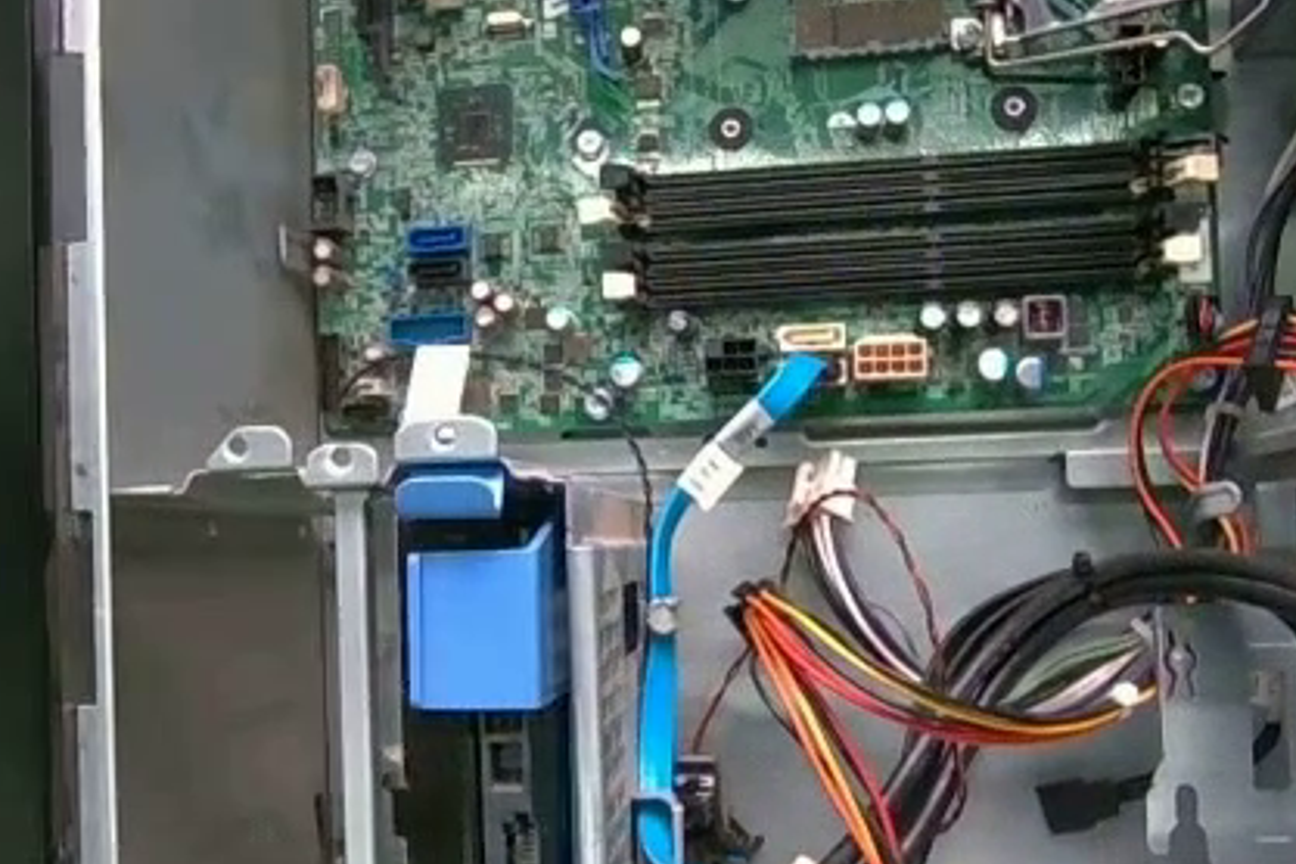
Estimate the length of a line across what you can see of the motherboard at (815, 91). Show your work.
Actual size ~ 24.1 cm
Edge pixels: (315, 91), (1213, 91)
Size in the image = 1213 - 315 = 898 px
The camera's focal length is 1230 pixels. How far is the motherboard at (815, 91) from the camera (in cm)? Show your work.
Distance = focal length * actual size / size in the image = 1230 * 24.1 / 898 = 33.0 cm
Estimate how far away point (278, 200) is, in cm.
33.2
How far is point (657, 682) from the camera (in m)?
0.274
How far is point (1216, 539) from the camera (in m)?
0.298
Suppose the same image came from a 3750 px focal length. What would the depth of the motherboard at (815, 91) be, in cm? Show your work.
Distance = focal length * actual size / size in the image = 3750 * 24.1 / 898 = 100.6 cm
